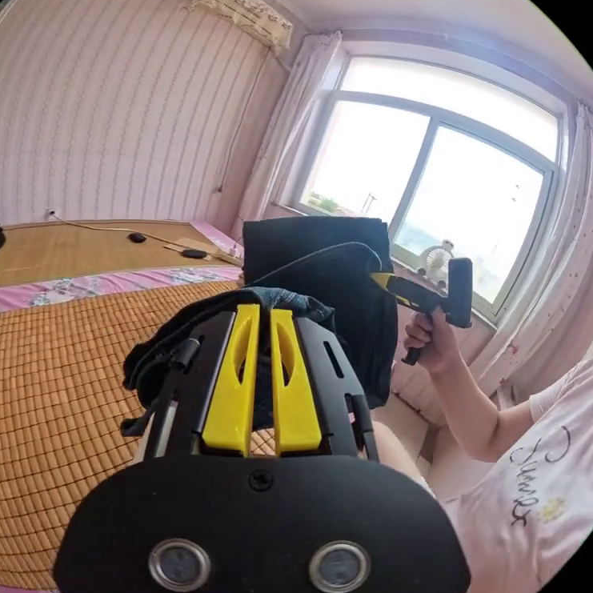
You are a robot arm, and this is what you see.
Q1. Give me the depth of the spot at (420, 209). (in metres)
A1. The camera is 1.613 metres from the spot at (420, 209).

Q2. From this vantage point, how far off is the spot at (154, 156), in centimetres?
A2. It's 136.8 centimetres away.

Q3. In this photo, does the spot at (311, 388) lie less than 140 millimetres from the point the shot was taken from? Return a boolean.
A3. true

